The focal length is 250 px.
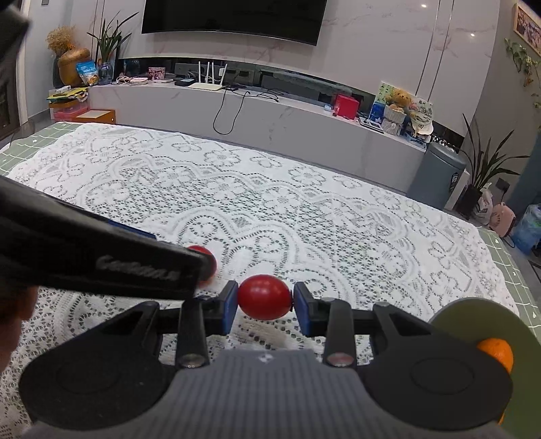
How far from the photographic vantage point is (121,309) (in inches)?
6.62

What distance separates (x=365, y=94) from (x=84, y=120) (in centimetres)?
194.1

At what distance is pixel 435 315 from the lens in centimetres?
11.3

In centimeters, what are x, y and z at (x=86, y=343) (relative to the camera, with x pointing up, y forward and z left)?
(-3.3, 5.2, 5.0)

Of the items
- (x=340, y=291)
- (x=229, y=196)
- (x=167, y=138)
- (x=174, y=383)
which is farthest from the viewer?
(x=167, y=138)

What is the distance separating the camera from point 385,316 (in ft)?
0.248

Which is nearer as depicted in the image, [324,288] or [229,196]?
[324,288]

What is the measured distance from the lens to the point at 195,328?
0.074 meters

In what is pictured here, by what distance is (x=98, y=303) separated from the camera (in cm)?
16.5

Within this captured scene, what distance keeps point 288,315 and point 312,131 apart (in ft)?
4.382

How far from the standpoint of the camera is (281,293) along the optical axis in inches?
5.66

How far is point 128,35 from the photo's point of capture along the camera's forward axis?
1313 millimetres

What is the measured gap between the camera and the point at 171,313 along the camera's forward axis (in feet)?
0.296

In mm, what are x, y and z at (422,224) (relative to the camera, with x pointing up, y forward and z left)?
(5, 356, -253)

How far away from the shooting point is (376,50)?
1172 millimetres

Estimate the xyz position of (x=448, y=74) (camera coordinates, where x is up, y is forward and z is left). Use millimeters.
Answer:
(1009, 1111, -1198)

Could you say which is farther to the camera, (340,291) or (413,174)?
(413,174)

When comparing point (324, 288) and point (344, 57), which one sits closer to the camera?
point (324, 288)

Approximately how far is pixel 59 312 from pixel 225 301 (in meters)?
0.160

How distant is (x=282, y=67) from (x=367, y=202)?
55.46 inches

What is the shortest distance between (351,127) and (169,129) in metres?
1.143

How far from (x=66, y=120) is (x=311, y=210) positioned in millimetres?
2064

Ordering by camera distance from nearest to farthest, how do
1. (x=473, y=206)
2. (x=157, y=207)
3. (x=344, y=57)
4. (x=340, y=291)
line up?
(x=340, y=291)
(x=157, y=207)
(x=344, y=57)
(x=473, y=206)
